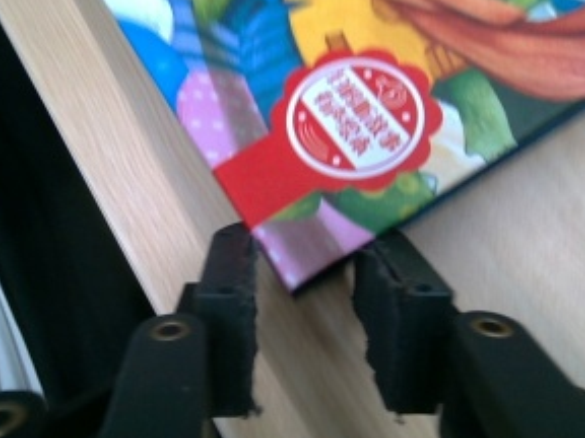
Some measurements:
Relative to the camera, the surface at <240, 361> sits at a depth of 3 in.
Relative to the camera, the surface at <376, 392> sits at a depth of 4 in.
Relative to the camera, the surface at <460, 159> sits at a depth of 4 in.
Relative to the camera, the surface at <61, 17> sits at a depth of 6 in.
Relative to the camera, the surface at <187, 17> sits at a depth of 5 in.
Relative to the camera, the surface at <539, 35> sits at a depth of 4 in.
